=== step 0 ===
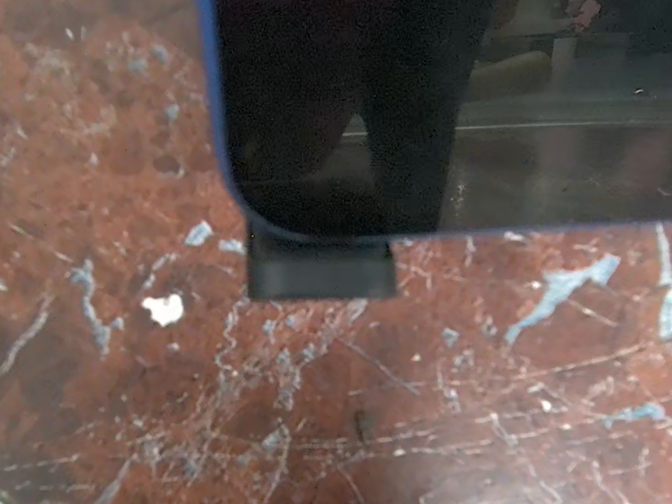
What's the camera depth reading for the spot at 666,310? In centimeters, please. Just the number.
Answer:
10.5
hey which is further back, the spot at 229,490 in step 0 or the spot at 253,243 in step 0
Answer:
spot at 229,490 in step 0
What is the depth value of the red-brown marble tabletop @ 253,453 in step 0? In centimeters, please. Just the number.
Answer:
9.3
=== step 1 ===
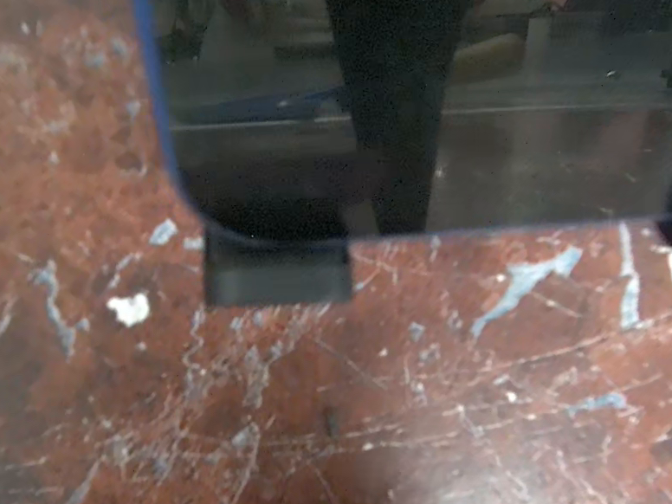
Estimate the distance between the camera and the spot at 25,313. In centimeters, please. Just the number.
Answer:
8.9
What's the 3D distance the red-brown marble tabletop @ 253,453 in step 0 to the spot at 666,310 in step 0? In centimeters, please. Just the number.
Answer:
7.3
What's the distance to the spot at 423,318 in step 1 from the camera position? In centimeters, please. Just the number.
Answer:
10.0
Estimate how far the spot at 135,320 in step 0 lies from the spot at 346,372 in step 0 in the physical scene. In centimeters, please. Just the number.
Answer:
3.6
